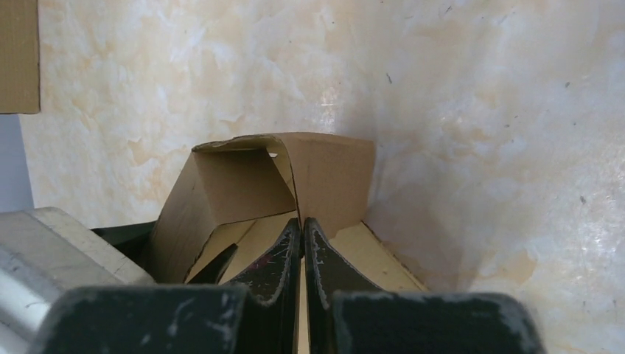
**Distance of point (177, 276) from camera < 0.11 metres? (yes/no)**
No

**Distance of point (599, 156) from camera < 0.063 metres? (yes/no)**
No

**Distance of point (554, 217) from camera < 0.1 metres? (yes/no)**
No

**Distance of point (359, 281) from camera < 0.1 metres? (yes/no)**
Yes

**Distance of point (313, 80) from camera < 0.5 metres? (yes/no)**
Yes

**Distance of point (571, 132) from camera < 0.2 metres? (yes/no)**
Yes

